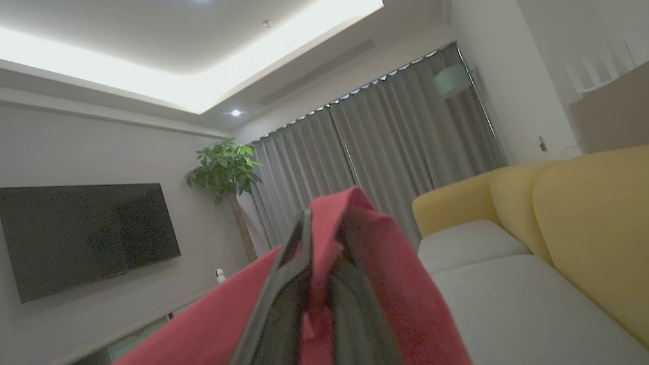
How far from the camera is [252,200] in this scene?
4.191 m

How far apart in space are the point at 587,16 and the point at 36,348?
3.308 m

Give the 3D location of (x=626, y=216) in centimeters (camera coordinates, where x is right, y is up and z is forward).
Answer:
(56.5, -6.4, 58.5)

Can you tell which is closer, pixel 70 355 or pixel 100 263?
pixel 70 355

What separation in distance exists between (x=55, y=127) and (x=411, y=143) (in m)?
3.220

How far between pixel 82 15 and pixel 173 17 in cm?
59.6

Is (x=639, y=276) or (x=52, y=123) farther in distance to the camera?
(x=52, y=123)

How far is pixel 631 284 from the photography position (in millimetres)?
627

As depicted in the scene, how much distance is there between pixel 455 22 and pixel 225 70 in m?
2.309

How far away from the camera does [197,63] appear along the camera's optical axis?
3061 mm

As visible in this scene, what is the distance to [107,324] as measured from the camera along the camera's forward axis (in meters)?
2.084

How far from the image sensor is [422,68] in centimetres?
345.9

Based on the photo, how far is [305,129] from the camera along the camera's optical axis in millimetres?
3922

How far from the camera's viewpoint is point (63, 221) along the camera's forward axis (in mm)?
2025

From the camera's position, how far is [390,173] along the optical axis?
358.6 cm

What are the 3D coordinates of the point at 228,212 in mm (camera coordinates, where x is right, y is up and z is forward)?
(-1129, -352, 3671)

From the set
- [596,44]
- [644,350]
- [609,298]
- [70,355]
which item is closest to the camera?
[644,350]

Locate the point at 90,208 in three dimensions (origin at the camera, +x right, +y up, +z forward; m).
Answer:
(-1.702, -0.188, 2.214)

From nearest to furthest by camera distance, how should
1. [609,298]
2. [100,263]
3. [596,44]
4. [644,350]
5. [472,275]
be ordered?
[644,350], [609,298], [472,275], [596,44], [100,263]

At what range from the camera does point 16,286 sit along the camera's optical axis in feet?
5.507

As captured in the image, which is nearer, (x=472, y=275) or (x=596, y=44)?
(x=472, y=275)

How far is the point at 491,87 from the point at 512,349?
8.050 feet

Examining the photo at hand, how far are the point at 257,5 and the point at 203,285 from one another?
8.233ft
